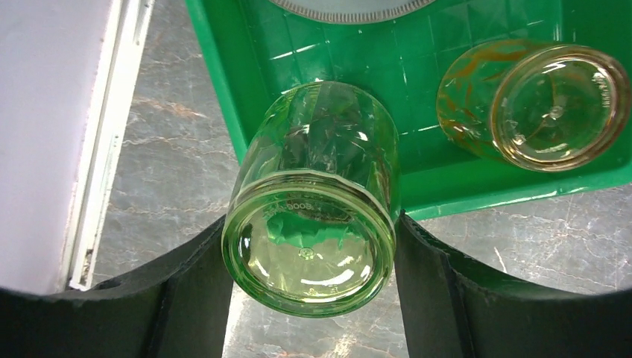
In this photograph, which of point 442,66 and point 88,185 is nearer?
point 442,66

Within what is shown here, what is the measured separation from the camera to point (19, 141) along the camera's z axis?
277 mm

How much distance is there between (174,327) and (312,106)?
94 mm

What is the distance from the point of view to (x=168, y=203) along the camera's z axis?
0.312 metres

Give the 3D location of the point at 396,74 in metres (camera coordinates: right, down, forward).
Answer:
(0.057, -0.080, 0.244)

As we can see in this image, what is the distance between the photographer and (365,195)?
0.107 metres

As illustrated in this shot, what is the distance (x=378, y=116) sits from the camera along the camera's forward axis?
150 mm

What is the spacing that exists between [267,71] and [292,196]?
7.10 inches

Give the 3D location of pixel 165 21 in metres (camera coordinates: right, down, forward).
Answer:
(-0.128, -0.129, 0.260)

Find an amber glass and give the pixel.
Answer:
[536, 104]

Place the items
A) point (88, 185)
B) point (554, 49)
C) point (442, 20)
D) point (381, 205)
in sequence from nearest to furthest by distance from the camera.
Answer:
point (381, 205) < point (554, 49) < point (442, 20) < point (88, 185)

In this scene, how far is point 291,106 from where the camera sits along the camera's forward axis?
13.8cm

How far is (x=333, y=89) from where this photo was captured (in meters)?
0.146

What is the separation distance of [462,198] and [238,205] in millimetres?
153

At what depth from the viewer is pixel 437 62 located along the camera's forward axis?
0.780 ft

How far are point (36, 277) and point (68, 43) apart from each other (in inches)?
10.67

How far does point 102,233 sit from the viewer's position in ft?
1.100

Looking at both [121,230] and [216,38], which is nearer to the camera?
[216,38]

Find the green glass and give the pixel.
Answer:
[309,186]
